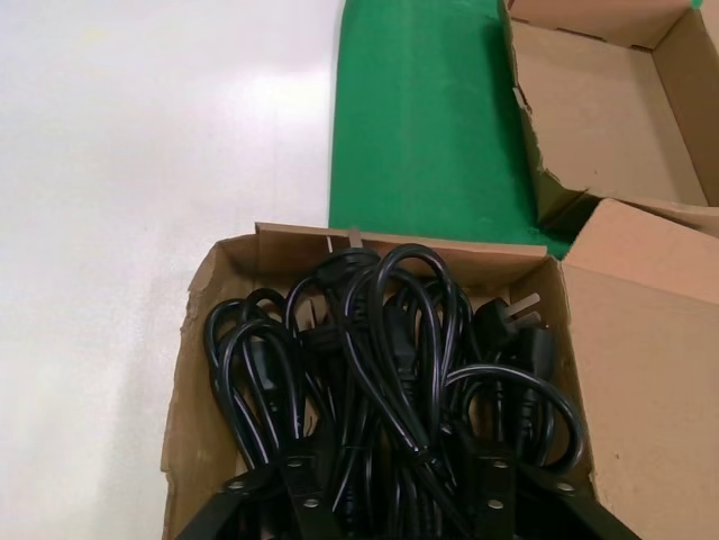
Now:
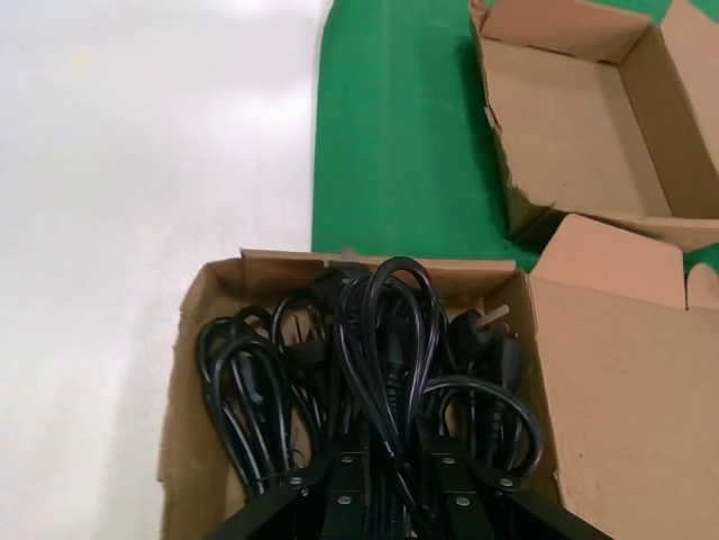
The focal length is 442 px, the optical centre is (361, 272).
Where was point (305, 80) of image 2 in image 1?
[323, 60]
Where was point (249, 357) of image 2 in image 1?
[261, 341]
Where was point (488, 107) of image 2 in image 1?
[517, 88]
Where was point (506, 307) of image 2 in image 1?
[536, 296]
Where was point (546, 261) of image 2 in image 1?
[579, 248]
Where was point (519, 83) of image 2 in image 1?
[547, 67]
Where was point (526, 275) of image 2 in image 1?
[558, 262]
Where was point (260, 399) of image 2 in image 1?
[272, 387]
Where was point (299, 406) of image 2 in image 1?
[313, 395]
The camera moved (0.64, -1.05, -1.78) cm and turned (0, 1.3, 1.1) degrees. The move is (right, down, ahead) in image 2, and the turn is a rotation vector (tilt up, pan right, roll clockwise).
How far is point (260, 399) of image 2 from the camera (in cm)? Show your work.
In image 1: (272, 387)
Lens distortion: small
Corrected for the turn = (272, 387) rotated by (0, -1.3, -1.1) degrees = (264, 389)
Shift in y = 389 − 399 = -10 px
Pixels from centre = 389 − 272 = 117 px
Depth = (focal length × move down − pixels from centre × move ahead) ÷ shift = (442 × (-1.05) − 117 × (-1.78)) ÷ (-10) = (-464.1 − (-208.26)) ÷ (-10) = -255.84 ÷ (-10) = 25.6 cm
